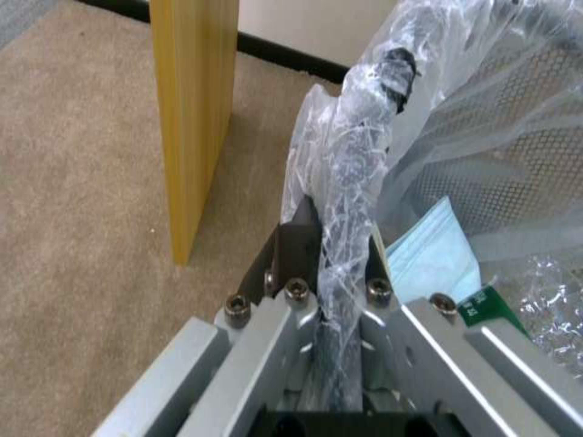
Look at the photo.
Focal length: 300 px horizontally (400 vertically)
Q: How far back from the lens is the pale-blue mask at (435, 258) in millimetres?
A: 206 mm
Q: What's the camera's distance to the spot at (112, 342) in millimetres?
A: 438 mm
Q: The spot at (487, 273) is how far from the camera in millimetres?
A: 216 mm
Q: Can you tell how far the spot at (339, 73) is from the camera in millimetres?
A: 936 mm
